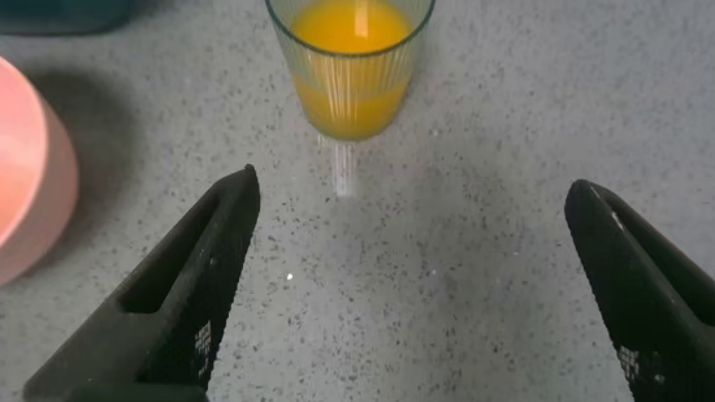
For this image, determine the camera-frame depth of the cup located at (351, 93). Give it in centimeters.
23.0
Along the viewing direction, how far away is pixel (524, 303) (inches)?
10.5
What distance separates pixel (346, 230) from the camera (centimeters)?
27.9
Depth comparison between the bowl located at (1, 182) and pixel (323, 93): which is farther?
bowl located at (1, 182)
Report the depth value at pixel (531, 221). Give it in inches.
11.1
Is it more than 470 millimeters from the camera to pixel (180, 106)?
no
